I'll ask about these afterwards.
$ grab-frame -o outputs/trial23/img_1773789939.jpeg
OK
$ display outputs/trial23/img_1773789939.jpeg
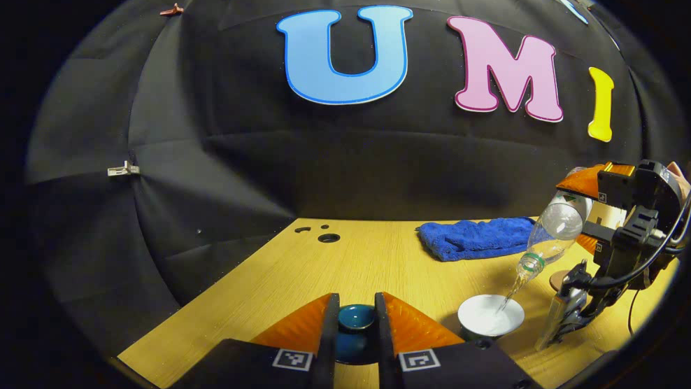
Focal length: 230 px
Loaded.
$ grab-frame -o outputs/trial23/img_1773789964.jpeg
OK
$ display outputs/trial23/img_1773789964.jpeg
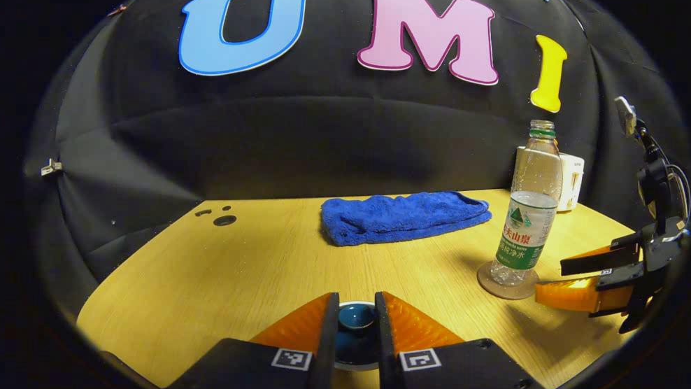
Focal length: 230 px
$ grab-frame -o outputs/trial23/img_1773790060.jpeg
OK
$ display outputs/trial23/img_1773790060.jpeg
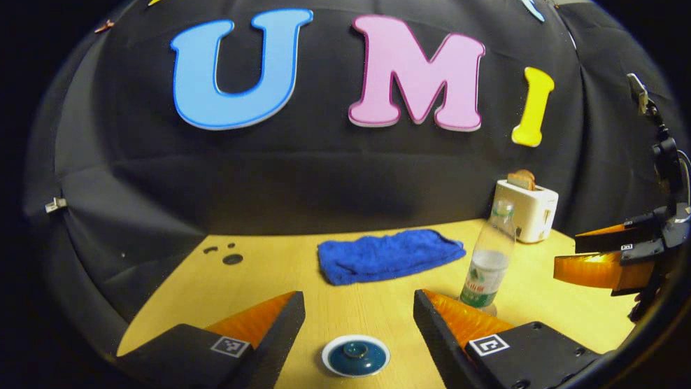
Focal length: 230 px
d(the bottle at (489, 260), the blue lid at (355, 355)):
21 centimetres
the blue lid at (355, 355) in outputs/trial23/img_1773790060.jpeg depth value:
19 centimetres
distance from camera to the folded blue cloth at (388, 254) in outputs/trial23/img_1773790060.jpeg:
47 centimetres
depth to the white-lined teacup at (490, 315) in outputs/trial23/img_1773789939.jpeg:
18 centimetres
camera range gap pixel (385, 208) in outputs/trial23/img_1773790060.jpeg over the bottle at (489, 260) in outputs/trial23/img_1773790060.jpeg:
33 centimetres
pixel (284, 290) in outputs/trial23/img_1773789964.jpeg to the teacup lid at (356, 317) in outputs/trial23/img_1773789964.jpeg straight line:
16 centimetres
